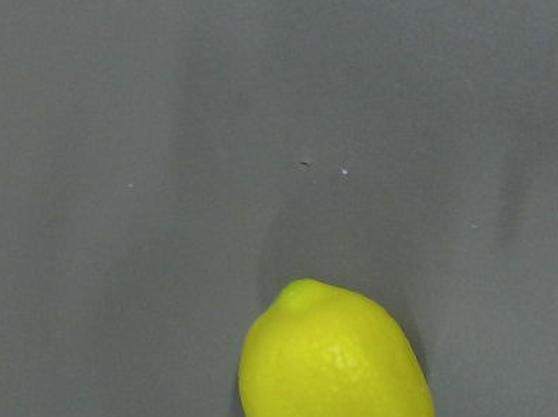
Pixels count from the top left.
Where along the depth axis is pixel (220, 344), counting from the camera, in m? 0.278
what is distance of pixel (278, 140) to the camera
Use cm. 26.6
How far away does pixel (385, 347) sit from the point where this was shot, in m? 0.219
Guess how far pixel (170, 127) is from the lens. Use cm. 27.3
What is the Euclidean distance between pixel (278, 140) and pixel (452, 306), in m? 0.097
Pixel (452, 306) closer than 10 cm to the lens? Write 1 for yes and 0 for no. 0
